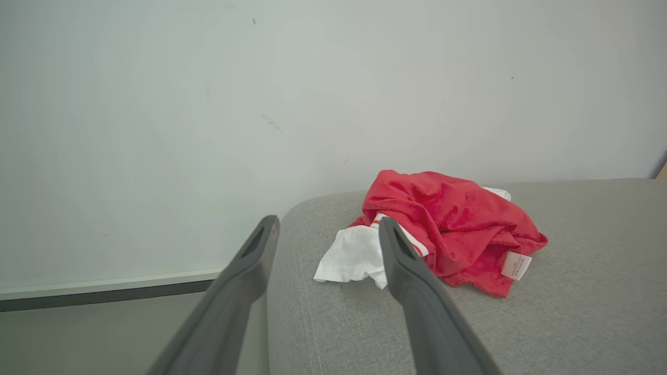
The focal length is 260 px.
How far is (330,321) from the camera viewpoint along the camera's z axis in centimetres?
24.6

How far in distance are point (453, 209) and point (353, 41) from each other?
36.1cm

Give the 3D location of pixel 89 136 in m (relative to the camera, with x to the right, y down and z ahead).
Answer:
(-0.427, -0.123, 0.434)

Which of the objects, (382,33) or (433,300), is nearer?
(433,300)

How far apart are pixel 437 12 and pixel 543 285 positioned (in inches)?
19.10

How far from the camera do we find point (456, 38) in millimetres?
486

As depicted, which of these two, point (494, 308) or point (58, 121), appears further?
point (58, 121)

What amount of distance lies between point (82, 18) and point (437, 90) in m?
0.625

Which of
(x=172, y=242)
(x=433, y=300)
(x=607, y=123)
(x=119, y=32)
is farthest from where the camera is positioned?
(x=607, y=123)

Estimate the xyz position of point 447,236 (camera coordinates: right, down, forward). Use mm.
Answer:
(126, 33, 273)

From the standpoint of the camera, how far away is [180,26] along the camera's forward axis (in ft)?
1.273

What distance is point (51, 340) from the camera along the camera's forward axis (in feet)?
1.690

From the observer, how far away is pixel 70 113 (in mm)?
409

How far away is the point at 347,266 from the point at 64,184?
1.867 ft

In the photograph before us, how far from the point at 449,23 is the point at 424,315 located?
58.6 cm

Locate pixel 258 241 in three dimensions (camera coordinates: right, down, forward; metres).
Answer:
(-0.026, 0.013, 0.092)

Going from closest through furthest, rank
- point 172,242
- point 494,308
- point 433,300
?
1. point 433,300
2. point 494,308
3. point 172,242

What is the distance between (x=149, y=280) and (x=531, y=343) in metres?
0.729

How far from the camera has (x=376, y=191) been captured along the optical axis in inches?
10.39

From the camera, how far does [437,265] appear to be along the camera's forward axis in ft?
0.820

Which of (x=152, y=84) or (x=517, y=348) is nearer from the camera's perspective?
(x=517, y=348)

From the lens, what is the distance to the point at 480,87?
0.549 metres

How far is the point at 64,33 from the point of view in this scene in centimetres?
35.5
